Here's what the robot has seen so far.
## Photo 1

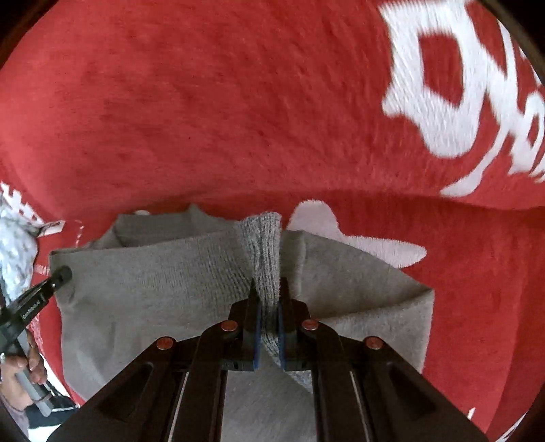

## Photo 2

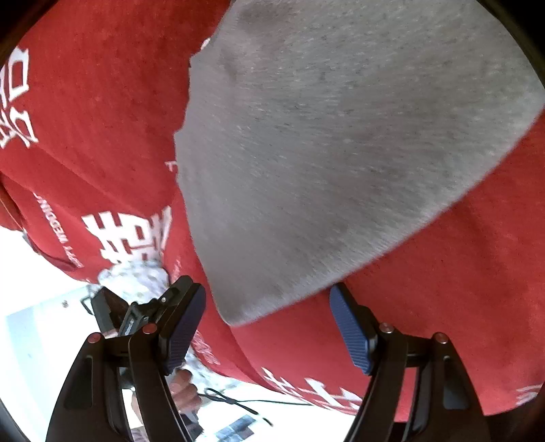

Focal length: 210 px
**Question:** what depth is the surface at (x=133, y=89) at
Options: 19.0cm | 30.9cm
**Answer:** 19.0cm

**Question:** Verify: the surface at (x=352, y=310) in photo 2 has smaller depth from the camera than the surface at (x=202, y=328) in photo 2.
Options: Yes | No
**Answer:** Yes

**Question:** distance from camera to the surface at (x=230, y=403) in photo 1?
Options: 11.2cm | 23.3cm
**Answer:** 11.2cm

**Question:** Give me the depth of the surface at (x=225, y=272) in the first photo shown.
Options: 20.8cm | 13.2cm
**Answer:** 13.2cm

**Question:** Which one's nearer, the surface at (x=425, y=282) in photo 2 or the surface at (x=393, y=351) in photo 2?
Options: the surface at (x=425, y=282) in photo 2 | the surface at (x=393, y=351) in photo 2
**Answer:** the surface at (x=393, y=351) in photo 2

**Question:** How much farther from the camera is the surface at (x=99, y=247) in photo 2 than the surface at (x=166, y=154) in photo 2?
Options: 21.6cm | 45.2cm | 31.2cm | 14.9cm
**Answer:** 14.9cm

